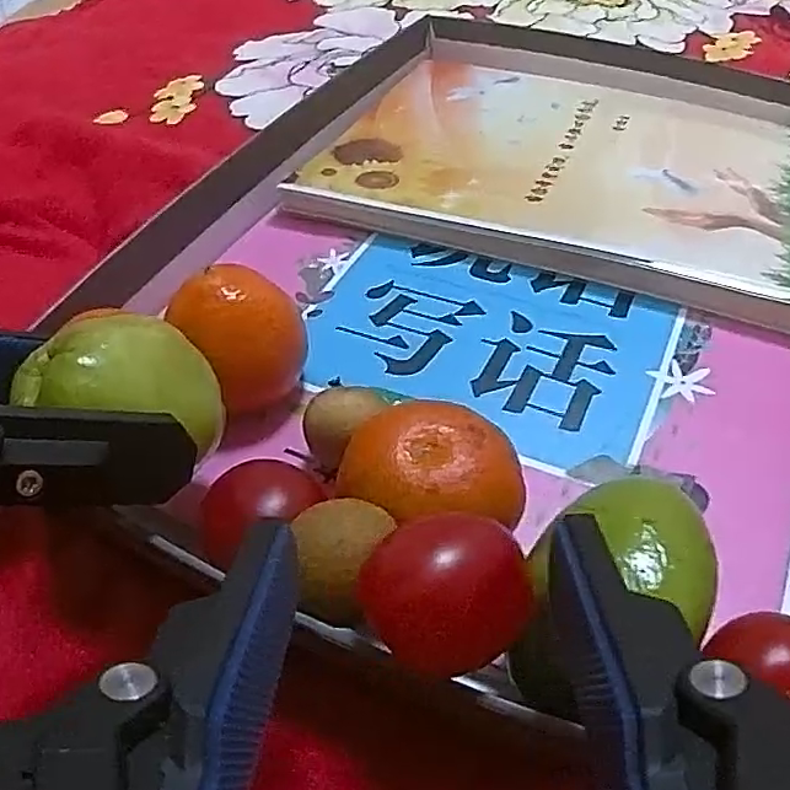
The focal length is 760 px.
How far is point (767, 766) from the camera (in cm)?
6.1
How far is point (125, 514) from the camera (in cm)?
16.7
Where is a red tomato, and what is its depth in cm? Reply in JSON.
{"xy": [447, 594], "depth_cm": 11.7}
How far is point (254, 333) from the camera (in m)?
0.194
